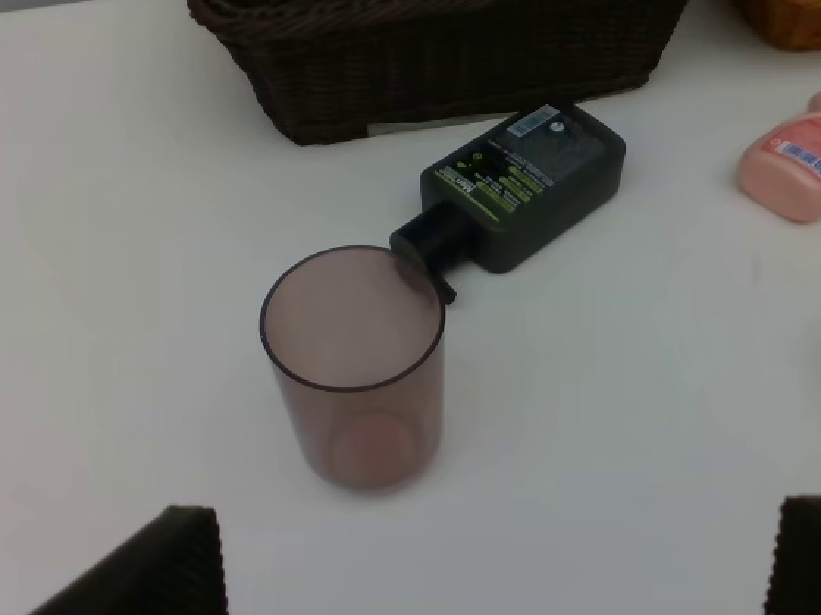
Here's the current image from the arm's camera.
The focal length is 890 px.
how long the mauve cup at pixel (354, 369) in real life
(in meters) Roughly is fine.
Around 0.11 m.
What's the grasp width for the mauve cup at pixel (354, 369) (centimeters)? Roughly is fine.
Around 6 cm.
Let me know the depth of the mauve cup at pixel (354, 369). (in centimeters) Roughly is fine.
Around 39 cm.
